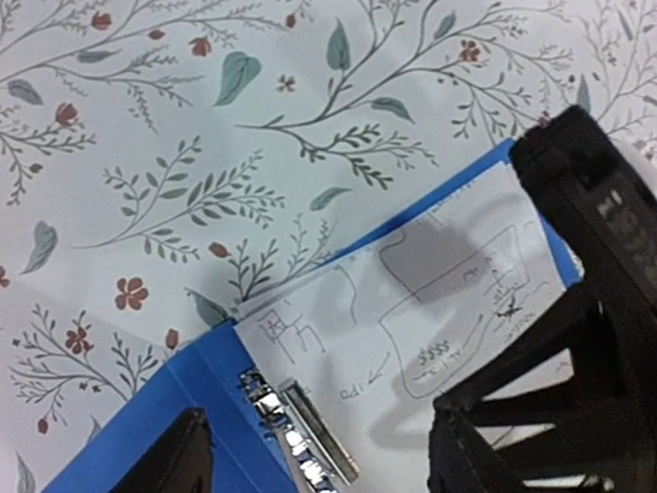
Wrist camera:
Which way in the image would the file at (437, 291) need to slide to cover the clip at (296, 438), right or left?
Left.
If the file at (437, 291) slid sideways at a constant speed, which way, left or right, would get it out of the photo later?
Left.
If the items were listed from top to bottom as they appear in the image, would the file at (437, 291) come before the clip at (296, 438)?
Yes.
